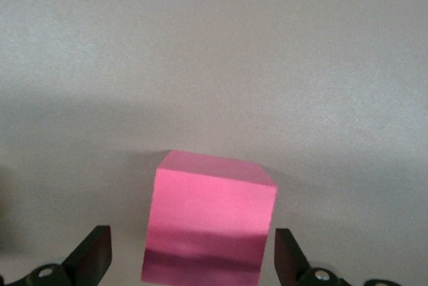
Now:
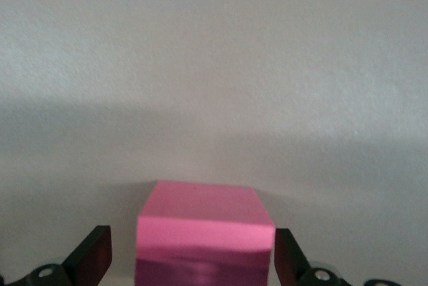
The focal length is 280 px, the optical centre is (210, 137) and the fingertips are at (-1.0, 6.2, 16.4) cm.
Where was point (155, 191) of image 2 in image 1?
[169, 156]
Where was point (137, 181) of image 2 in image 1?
[151, 150]
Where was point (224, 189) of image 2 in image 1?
[233, 163]
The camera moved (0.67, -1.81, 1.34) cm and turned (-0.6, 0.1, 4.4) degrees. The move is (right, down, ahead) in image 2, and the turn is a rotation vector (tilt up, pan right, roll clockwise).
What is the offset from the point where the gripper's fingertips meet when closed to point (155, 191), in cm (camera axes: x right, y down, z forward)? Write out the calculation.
Match in image 1: (169, 156)
Lens distortion: small
Without the rotation = (169, 156) rotated by (0.6, -0.1, -4.4) degrees = (170, 156)
Parallax in y = 156 - 191 = -35 px
Pixels from centre = 156 - 137 = 19 px
Depth = (focal length * move down - pixels from centre * move ahead) / parallax = (280 * (-1.81) - 19 * 1.34) / (-35) = (-506.8 - 25.46) / (-35) = -532.26 / (-35) = 15.2 cm
Right of the camera = (x - centre x) * depth / focal length = (155 - 210) * 15.2 / 280 = -3.0 cm
Down from the camera = (y - centre y) * depth / focal length = (191 - 137) * 15.2 / 280 = 2.9 cm
Offset = (right, down, depth) - fingertips = (-3.0, 2.9, 15.2) - (-1.0, 6.2, 16.4) = (-2.0, -3.3, -1.2) cm
Is that point where the fingertips would close? no
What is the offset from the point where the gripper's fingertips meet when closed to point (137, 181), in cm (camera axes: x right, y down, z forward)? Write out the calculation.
Match in image 1: (151, 150)
Lens distortion: small
Without the rotation = (151, 150) rotated by (0.6, -0.1, -4.4) degrees = (152, 152)
Parallax in y = 152 - 181 = -29 px
Pixels from centre = 152 - 137 = 15 px
Depth = (focal length * move down - pixels from centre * move ahead) / parallax = (280 * (-1.81) - 15 * 1.34) / (-29) = (-506.8 - 20.1) / (-29) = -526.9 / (-29) = 18.2 cm
Right of the camera = (x - centre x) * depth / focal length = (137 - 210) * 18.2 / 280 = -4.7 cm
Down from the camera = (y - centre y) * depth / focal length = (181 - 137) * 18.2 / 280 = 2.9 cm
Offset = (right, down, depth) - fingertips = (-4.7, 2.9, 18.2) - (-1.0, 6.2, 16.4) = (-3.7, -3.3, 1.8) cm
Is that point where the fingertips would close? no
